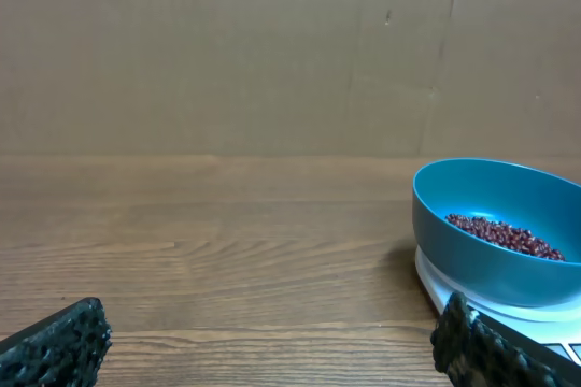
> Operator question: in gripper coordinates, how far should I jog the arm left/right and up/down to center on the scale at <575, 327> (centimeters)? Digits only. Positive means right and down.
24.1, 14.9
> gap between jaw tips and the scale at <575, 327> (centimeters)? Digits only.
31.5
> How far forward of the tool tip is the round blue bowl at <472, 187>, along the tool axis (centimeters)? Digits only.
28.0
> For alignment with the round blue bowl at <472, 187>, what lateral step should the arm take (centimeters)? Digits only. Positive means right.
21.4
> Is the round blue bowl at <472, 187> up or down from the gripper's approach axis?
down
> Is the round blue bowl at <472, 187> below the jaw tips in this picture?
no
